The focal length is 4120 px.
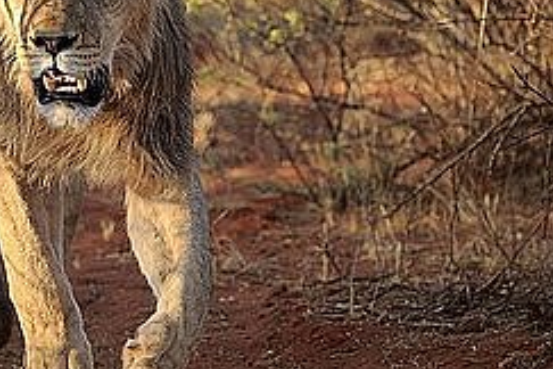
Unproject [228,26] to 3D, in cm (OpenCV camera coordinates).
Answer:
(-24, -79, 2059)

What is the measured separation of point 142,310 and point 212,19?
9538 millimetres

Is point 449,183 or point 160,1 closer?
point 160,1

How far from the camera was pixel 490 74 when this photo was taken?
1692 centimetres

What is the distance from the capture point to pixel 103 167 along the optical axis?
11.8 metres

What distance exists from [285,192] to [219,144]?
2602mm

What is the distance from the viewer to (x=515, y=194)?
57.2 ft

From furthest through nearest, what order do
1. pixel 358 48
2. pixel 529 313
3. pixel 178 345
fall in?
1. pixel 358 48
2. pixel 529 313
3. pixel 178 345

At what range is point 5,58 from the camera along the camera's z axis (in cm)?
1178

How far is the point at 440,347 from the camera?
13.3 m

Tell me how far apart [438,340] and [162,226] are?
2.05 meters

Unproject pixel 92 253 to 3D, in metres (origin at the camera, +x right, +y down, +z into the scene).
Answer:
(-0.80, 0.30, 17.89)

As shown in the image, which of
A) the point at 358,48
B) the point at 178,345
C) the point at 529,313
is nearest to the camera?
the point at 178,345

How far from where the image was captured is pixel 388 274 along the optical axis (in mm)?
15225

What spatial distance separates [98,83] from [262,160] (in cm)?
1018

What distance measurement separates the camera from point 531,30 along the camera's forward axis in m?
16.0

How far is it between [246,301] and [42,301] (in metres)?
4.21

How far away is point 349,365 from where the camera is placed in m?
13.1

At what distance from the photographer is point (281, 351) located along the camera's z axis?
1372 centimetres

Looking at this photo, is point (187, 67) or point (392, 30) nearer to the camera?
point (187, 67)

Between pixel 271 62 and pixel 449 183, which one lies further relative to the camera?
pixel 271 62

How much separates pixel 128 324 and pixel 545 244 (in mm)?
1586

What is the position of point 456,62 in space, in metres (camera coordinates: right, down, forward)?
(0.77, -0.52, 17.67)
